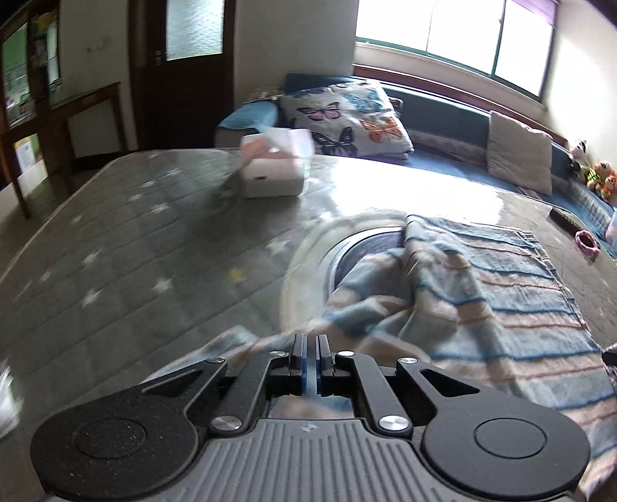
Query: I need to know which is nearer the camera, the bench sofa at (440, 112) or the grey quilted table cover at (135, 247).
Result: grey quilted table cover
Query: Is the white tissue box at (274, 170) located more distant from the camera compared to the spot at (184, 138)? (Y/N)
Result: N
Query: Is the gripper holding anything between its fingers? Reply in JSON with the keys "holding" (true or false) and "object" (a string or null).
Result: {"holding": false, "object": null}
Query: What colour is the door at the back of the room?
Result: The door is dark brown.
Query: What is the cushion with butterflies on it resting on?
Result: The butterfly cushion is resting on the blue bench sofa.
